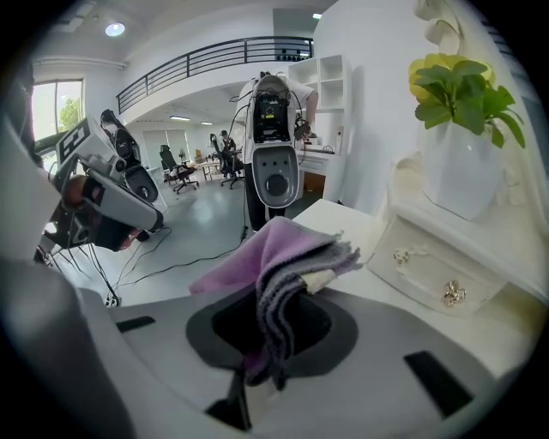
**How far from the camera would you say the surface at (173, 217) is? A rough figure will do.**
Approximately 176 cm.

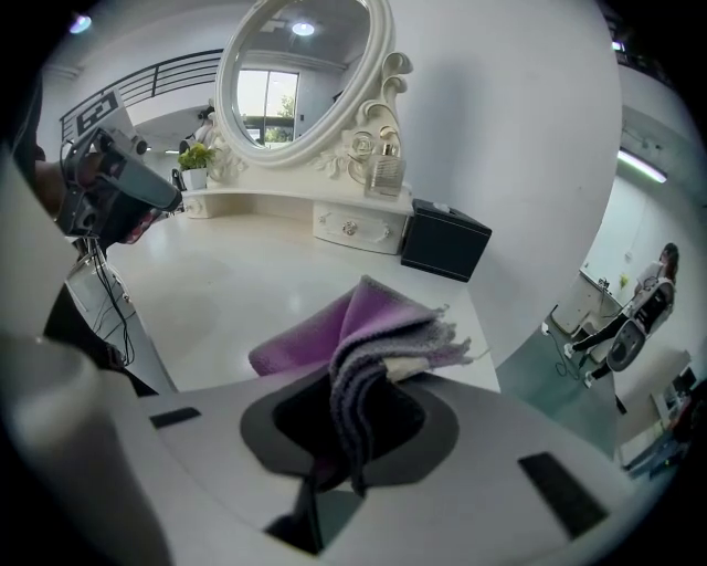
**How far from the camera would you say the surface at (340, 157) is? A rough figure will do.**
Approximately 33 cm.

